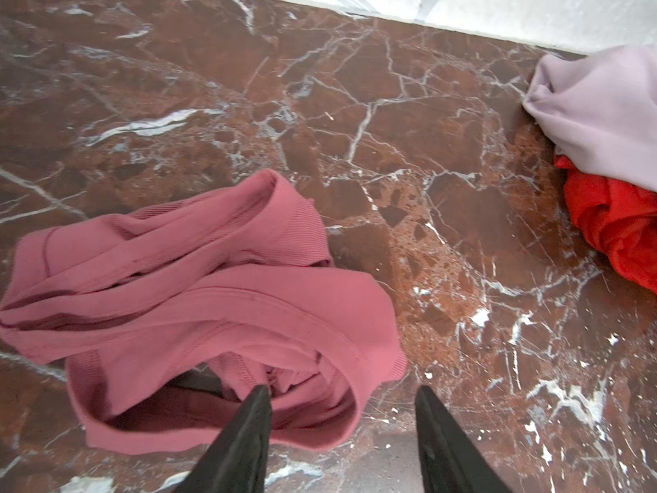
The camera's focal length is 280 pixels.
shallower of the spot at pixel (182,458) and the bright red cloth at (645,256) = the spot at pixel (182,458)
deeper object, the spot at pixel (291,211) vs the pale lilac-pink cloth at (619,128) = the pale lilac-pink cloth at (619,128)
est. distance the spot at pixel (256,162) to the pale lilac-pink cloth at (619,128) = 0.373 m
